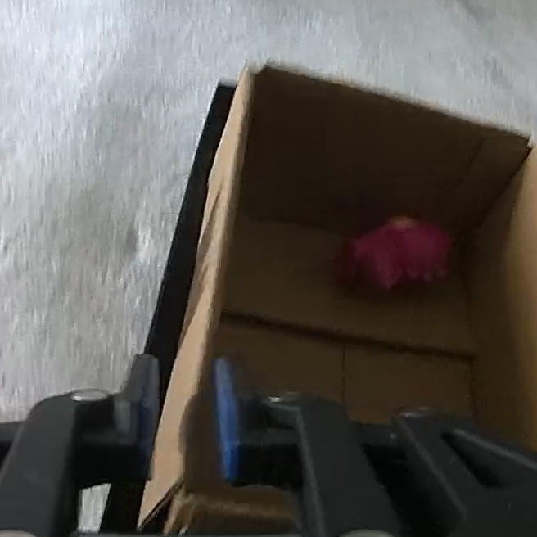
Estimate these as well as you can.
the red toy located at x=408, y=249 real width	3.2 cm
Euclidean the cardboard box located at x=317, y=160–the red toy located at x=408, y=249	6.6 cm
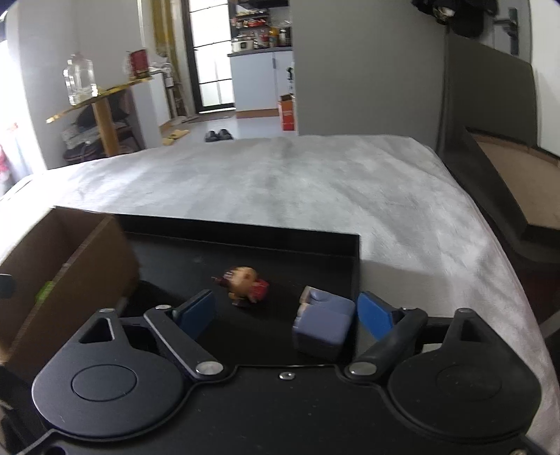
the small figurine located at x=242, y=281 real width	3.7 cm
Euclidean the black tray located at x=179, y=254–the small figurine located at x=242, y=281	12.7 cm
